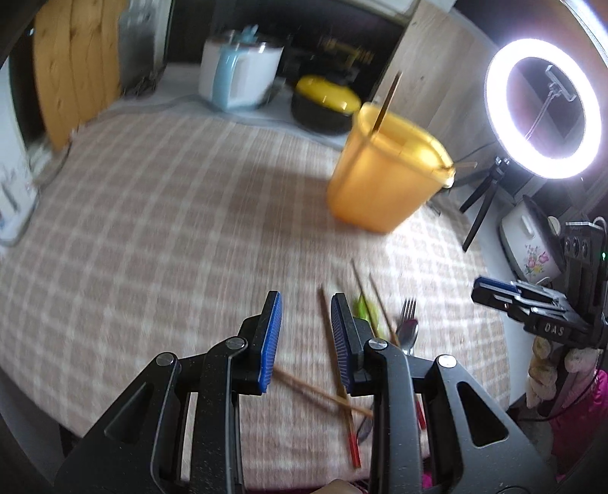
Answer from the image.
If you measured from the camera, would point (253, 253) or point (380, 422) be closer?
Options: point (253, 253) | point (380, 422)
point (380, 422)

Let me know whether point (258, 265) is farther from the camera than 500 mm.
Options: Yes | No
No

From the camera, how far is point (444, 68)?
Options: 375 mm | 1071 mm | 634 mm | 1810 mm
375 mm

Say the depth of point (330, 351).
Options: 69 mm | 38 mm | 125 mm | 226 mm
226 mm

